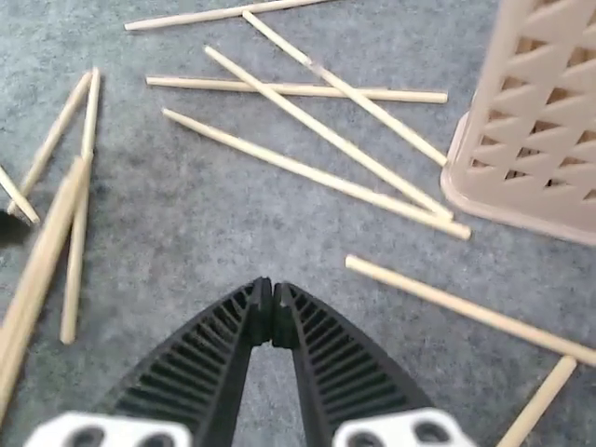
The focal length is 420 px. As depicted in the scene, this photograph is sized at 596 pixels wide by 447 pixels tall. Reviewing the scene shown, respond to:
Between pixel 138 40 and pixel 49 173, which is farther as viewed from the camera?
pixel 138 40

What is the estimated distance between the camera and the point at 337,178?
0.744ft

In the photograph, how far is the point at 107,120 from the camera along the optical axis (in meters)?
0.27

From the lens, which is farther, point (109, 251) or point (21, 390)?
point (109, 251)

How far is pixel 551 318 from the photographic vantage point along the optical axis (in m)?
0.18

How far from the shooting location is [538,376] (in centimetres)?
17.1

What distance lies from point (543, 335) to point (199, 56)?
0.27m

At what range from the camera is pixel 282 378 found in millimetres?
181

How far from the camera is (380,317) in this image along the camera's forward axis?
190 mm

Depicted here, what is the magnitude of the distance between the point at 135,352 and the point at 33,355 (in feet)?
0.17

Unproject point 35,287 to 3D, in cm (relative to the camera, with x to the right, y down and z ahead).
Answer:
(-13.5, 3.2, 21.0)

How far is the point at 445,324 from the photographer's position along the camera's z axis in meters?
0.18

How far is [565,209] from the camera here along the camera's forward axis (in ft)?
0.60

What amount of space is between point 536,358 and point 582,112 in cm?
9.9

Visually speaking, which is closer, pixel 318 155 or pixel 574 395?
pixel 574 395

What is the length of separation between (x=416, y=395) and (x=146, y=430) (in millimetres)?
51

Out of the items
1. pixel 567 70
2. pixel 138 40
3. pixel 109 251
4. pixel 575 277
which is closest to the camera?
pixel 567 70

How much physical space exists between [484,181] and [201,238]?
141mm

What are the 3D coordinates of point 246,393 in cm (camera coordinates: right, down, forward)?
(-2.6, 7.3, 18.1)

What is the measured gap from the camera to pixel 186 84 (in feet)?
0.91

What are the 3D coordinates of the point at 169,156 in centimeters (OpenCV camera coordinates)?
(-8.2, -4.0, 25.1)

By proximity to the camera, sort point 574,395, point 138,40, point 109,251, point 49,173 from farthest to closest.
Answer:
point 138,40, point 49,173, point 109,251, point 574,395

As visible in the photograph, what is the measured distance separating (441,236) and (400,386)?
5.16 inches
